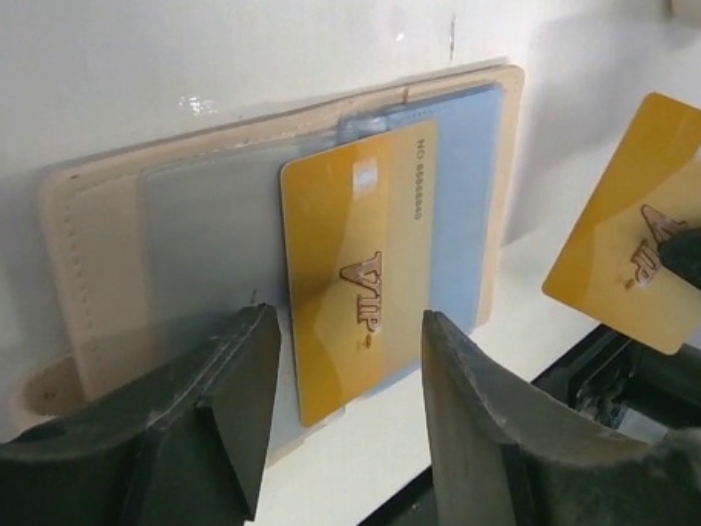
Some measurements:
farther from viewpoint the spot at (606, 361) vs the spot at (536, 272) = the spot at (606, 361)
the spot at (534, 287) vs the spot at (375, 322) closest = the spot at (375, 322)
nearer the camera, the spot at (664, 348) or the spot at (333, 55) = the spot at (333, 55)
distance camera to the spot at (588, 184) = 287 mm
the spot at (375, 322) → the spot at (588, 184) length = 155 mm
